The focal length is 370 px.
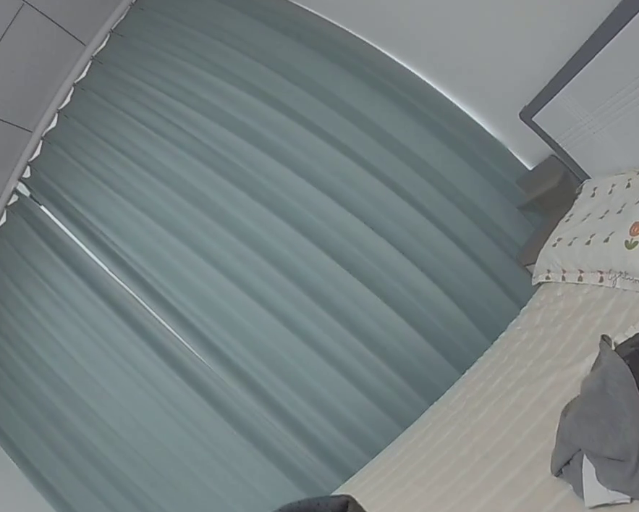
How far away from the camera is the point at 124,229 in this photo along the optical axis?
182.3 centimetres

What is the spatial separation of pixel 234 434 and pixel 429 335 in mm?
1050

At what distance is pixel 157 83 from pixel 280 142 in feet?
2.535

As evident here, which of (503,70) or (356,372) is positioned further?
(356,372)

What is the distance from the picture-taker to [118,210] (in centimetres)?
183.7

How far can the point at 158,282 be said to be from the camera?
1782 millimetres

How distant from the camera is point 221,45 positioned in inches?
73.73

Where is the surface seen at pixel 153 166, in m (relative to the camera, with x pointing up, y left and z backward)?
(0.493, 0.825, -1.841)

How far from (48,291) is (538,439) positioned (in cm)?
236.6

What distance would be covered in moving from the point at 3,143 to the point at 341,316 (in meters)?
2.120

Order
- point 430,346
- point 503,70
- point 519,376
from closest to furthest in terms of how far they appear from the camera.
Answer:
point 519,376
point 503,70
point 430,346

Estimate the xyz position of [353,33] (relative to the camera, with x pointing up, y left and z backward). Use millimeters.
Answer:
(1086, -203, -1821)

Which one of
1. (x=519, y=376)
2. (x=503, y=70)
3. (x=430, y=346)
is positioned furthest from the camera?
(x=430, y=346)

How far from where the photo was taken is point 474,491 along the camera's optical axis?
28.91 inches

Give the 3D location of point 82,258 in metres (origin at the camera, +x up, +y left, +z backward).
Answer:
(0.048, 1.289, -1.831)

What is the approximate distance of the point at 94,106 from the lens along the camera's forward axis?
75.32 inches

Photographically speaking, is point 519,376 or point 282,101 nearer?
point 519,376

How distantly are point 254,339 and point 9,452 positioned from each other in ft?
6.809

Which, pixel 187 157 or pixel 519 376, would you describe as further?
pixel 187 157

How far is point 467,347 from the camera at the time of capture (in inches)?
64.90

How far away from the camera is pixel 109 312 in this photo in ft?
5.876

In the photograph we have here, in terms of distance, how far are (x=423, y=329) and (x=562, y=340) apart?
755 millimetres

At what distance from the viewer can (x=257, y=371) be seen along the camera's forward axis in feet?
5.599
